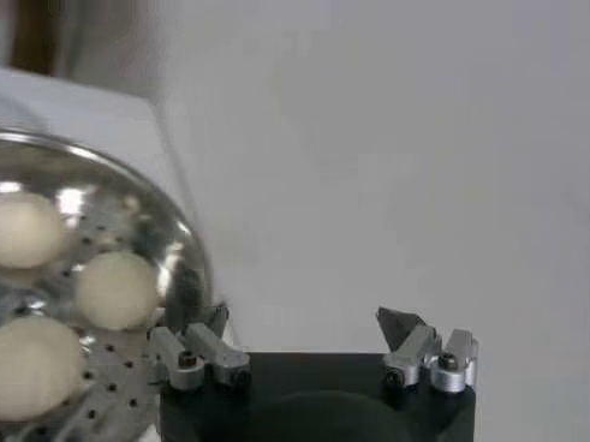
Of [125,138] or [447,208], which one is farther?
[125,138]

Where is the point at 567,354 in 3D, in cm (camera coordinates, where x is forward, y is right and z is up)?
(28.5, 19.7, -9.7)

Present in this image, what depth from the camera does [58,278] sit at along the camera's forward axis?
365 mm

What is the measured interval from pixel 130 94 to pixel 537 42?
0.927 metres

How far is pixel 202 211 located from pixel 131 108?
30.5 cm

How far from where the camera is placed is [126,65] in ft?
3.319

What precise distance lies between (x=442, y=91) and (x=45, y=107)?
26.54 inches

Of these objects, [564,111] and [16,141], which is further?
[16,141]

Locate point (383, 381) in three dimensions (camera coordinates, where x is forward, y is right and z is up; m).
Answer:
(0.148, 0.033, -0.060)

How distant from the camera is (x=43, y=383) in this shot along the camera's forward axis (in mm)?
274

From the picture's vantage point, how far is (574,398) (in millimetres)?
282

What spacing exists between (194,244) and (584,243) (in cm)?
31.8

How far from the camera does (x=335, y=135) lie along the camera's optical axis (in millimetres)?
465

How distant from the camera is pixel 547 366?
29.5 cm

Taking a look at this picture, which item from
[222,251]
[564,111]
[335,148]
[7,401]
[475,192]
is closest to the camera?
[7,401]

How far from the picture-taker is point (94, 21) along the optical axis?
1.251 m

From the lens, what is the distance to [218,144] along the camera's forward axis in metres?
0.669

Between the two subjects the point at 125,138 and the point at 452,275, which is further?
the point at 125,138

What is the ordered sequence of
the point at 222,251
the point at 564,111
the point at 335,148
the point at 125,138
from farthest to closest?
1. the point at 125,138
2. the point at 222,251
3. the point at 335,148
4. the point at 564,111

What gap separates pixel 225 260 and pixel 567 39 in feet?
1.670

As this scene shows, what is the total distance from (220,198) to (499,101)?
0.447 meters

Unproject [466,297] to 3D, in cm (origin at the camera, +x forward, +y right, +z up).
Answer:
(34.3, 14.9, -6.6)

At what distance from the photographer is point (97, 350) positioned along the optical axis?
13.65 inches
